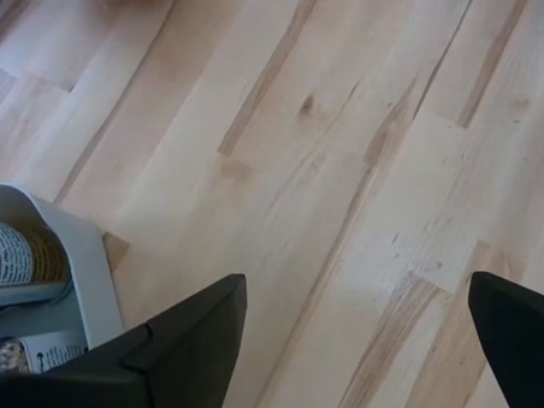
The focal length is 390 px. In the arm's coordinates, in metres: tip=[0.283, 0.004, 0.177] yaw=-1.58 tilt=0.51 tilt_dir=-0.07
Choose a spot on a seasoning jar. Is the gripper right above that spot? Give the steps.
Seasoning jar: pixel (0, 259)
Spot straight below the gripper: (329, 285)
Error right in the picture: about -0.188 m
Error up in the picture: about 0.014 m
Picture right, in the arm's axes = (cos(yaw), sin(yaw)) = (cos(-1.58), sin(-1.58)) = (-0.009, -1.000)
Picture up, in the arm's axes = (-sin(yaw), cos(yaw)) = (1.000, -0.009)
Move = error right * picture right + error up * picture up = -0.188 * (-0.009, -1.000) + 0.014 * (1.000, -0.009) = (0.016, 0.188) m
Goal = tip + move = (0.283, 0.004) + (0.016, 0.188) = (0.299, 0.192) m
Distance to move = sqrt(0.016^2 + 0.188^2) = 0.189 m
Lined up (within 0.02 m)? 0.189 >= 0.02, so no
